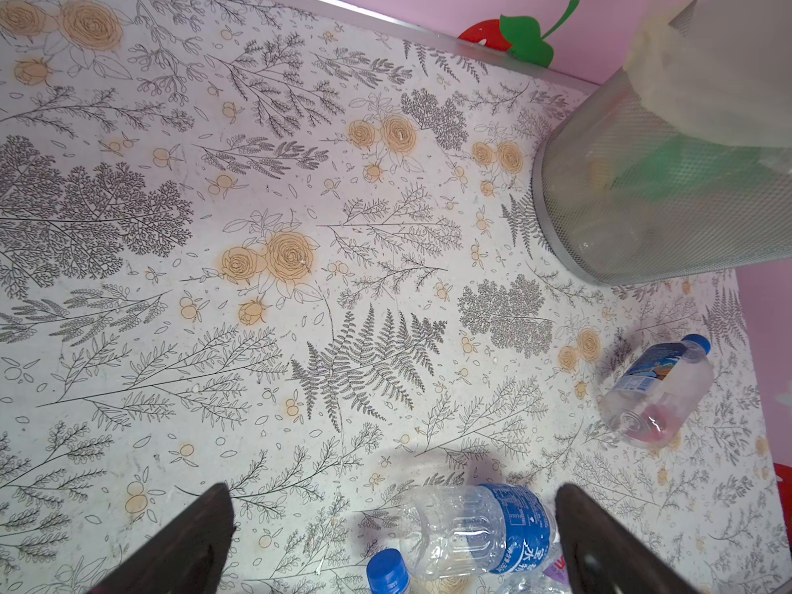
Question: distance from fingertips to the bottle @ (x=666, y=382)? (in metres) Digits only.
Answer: 0.407

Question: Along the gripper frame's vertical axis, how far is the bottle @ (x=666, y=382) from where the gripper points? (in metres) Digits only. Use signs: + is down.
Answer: 0.148

